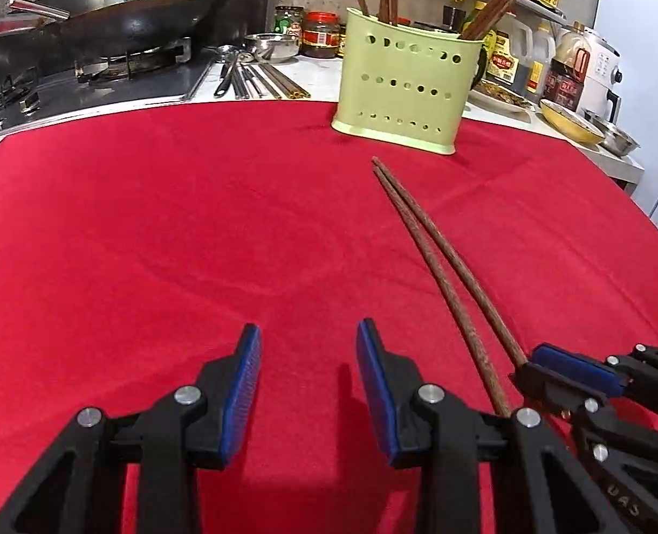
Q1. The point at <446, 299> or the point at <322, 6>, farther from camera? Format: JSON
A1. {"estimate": "point at <322, 6>"}

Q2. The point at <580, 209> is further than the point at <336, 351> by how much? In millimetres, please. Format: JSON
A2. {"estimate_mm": 150}

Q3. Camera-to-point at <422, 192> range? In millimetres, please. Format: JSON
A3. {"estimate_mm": 269}

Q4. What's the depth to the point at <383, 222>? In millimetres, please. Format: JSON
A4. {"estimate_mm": 233}

